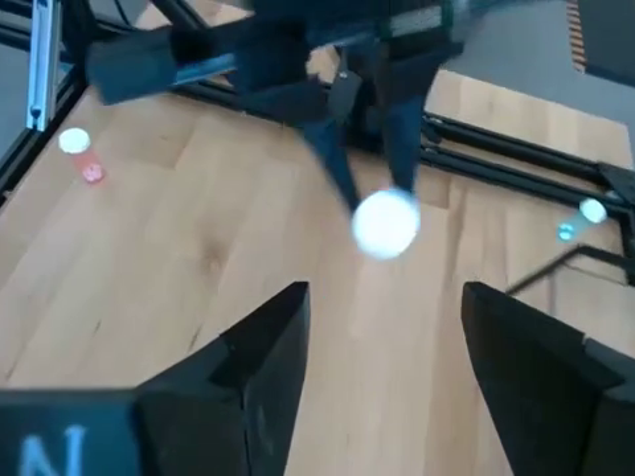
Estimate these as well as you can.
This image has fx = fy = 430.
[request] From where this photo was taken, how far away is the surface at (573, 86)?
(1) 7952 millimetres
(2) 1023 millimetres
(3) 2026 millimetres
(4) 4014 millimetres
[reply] (3) 2026 millimetres
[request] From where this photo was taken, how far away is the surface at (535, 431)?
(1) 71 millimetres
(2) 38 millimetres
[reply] (1) 71 millimetres
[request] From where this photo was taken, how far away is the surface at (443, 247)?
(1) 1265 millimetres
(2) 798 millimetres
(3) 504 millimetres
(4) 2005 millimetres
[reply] (3) 504 millimetres
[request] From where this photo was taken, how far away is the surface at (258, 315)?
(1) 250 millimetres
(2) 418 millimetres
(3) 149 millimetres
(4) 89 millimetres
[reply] (4) 89 millimetres
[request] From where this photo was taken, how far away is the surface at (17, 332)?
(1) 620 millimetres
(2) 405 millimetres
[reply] (2) 405 millimetres
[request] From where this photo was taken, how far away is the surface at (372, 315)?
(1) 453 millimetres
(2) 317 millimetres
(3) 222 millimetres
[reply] (1) 453 millimetres
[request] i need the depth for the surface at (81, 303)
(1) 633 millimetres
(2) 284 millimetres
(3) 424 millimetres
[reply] (3) 424 millimetres
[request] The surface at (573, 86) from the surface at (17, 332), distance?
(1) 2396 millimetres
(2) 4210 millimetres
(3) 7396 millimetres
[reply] (1) 2396 millimetres
